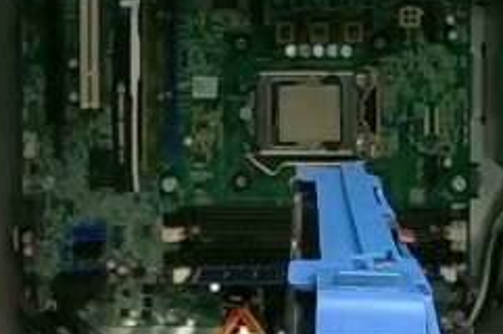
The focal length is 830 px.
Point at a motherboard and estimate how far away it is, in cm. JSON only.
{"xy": [207, 53], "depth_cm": 44.8}
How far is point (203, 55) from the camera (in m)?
0.448
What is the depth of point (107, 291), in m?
0.446
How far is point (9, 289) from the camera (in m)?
0.432
